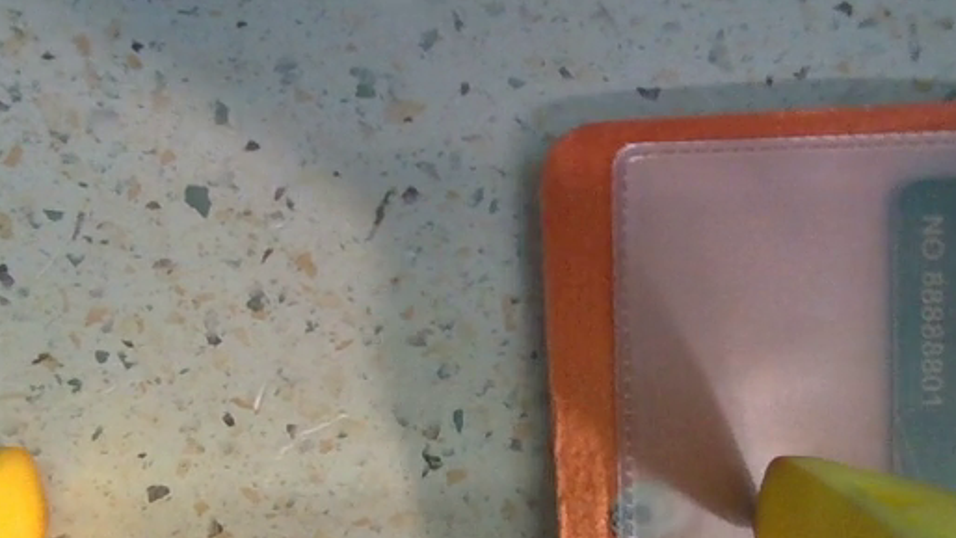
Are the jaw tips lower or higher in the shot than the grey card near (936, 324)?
lower
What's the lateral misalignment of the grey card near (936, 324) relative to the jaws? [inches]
right by 3.0 inches
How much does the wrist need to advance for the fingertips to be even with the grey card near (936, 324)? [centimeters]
about 1.9 centimeters
